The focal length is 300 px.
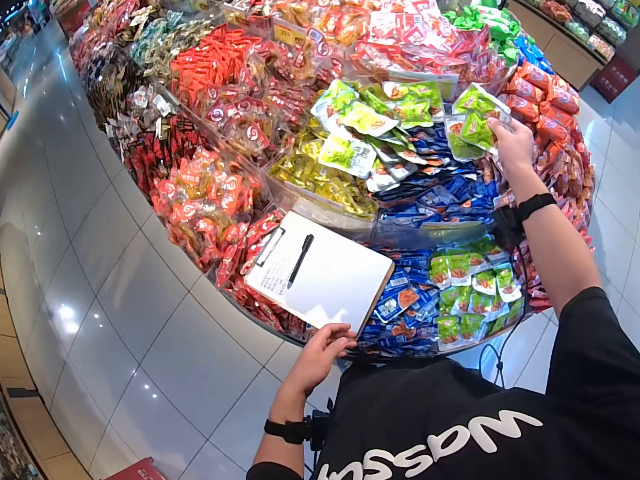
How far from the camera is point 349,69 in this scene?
0.632 m

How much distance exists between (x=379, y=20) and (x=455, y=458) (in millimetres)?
780

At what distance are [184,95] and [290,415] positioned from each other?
0.842 m

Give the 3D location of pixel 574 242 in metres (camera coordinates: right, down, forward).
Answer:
(0.336, 0.000, 0.292)

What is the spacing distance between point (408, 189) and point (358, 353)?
0.394 metres

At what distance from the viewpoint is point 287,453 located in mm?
373

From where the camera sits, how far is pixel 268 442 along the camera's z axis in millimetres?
380

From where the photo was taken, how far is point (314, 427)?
417mm

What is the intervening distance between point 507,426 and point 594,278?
0.781 ft

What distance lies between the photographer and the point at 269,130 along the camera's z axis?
2.186 feet

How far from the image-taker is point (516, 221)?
1.308 ft

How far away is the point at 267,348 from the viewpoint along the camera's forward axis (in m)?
1.495

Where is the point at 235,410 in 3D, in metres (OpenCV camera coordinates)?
(-0.514, 0.908, 1.407)

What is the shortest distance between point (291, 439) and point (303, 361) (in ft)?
0.428

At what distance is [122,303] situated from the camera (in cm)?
151.9

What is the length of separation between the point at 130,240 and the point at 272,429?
1725 mm

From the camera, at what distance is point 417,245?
0.759 metres

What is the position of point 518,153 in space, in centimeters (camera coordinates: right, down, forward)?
(31.4, -14.7, 39.3)

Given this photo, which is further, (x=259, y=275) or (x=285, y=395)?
(x=259, y=275)
